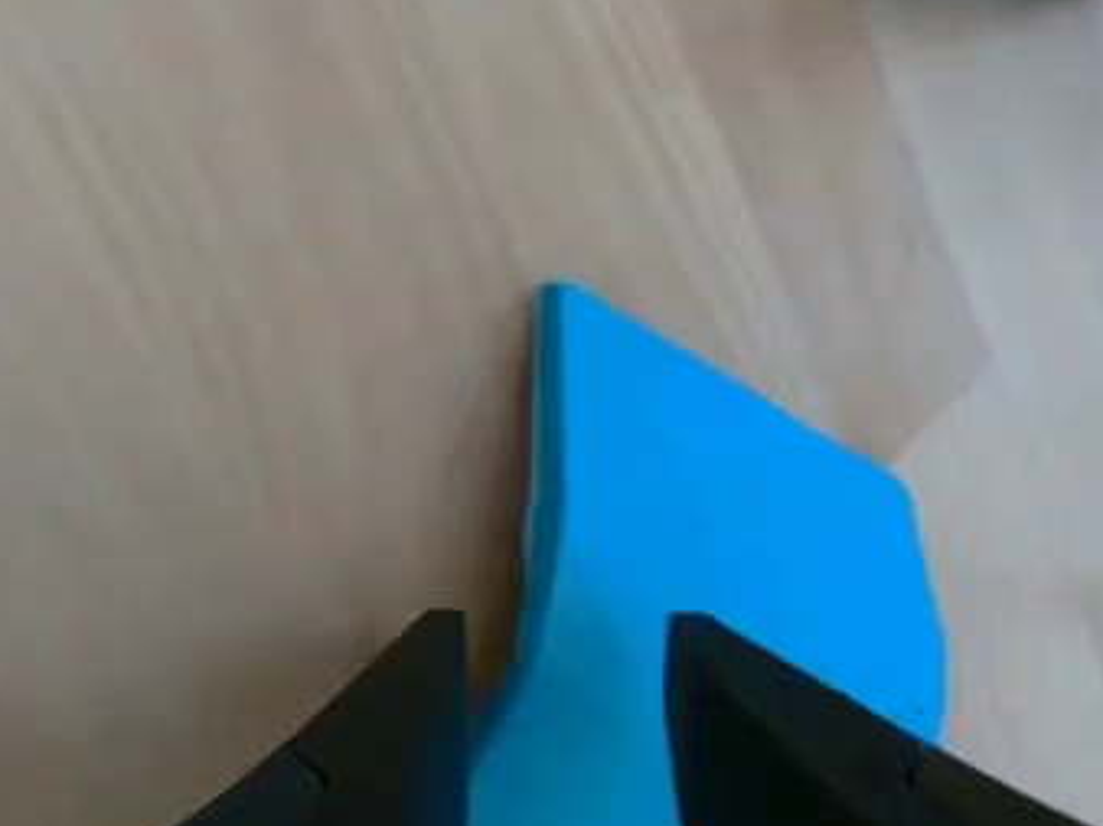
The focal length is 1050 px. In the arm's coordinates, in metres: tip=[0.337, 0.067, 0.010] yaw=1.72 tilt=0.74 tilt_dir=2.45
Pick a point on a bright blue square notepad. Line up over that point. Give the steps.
Bright blue square notepad: at (732, 579)
Going straight down, the gripper lands at: (512, 646)
Offset right in the image: about 0.037 m
Offset up in the image: about 0.008 m
Image right, in the arm's axes = (cos(yaw), sin(yaw)) = (cos(1.72), sin(1.72)) = (-0.149, 0.989)
Image up, in the arm's axes = (-sin(yaw), cos(yaw)) = (-0.989, -0.149)
Move = offset right * image right + offset up * image up = 0.037 * (-0.149, 0.989) + 0.008 * (-0.989, -0.149) = (-0.013, 0.035) m
New position = tip + move = (0.337, 0.067) + (-0.013, 0.035) = (0.324, 0.102) m
Length of the move = sqrt((-0.013)^2 + 0.035^2) = 0.037 m
Lined up before moving (within 0.02 m)? 0.037 >= 0.02, so no
